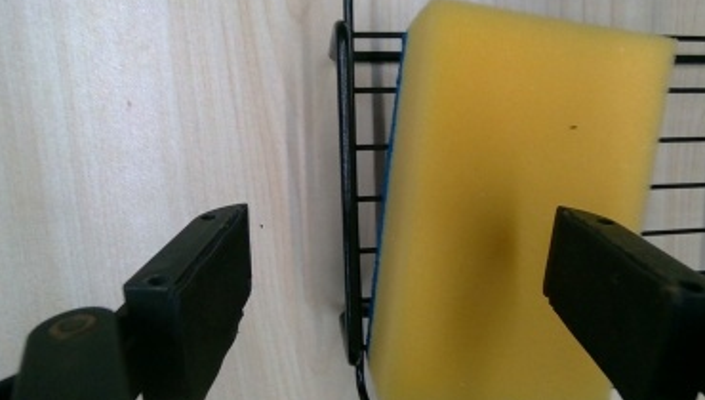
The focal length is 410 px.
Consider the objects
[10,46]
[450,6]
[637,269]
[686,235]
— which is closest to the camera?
[637,269]

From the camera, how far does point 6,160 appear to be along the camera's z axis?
0.497ft

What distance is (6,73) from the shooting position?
0.485 ft

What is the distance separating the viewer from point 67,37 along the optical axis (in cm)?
14.9

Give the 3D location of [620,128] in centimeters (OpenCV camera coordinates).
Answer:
(7.1, -1.9, 10.8)

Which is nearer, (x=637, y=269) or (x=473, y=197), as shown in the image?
(x=637, y=269)

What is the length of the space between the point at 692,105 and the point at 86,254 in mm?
269

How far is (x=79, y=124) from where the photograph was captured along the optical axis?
15.3 cm

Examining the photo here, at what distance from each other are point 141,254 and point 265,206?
0.05 metres

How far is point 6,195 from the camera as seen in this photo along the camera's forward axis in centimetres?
15.3

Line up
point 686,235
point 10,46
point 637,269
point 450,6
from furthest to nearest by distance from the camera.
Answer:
point 686,235 > point 10,46 > point 450,6 > point 637,269

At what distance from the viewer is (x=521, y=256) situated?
0.361ft

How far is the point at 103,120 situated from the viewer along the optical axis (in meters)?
0.15

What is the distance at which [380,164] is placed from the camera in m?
0.17

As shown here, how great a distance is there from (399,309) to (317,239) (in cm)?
6.7

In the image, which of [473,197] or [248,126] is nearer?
[473,197]

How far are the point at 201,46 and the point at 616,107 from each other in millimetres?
140

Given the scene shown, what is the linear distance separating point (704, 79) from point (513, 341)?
0.17 m

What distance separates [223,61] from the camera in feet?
0.52

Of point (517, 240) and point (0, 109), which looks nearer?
point (517, 240)

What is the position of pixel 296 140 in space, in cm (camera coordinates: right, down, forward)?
(-2.2, -2.4, 16.5)

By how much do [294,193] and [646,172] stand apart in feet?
0.39

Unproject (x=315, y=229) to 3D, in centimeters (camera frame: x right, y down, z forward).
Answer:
(-1.5, 1.2, 17.1)
